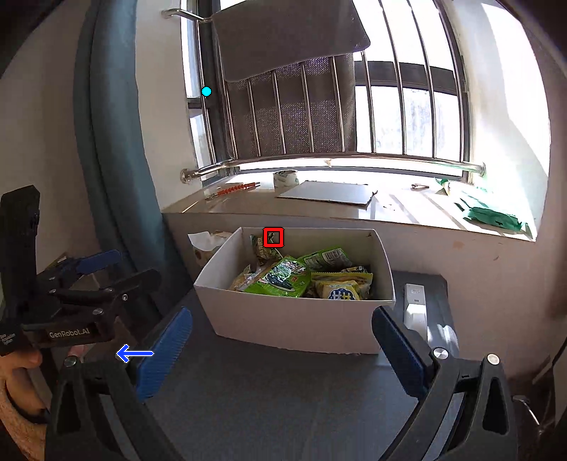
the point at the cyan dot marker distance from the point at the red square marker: 94.9 centimeters
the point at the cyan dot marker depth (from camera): 87.5 centimeters
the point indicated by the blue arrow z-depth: 6.1 centimeters
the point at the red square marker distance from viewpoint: 46.2 centimeters
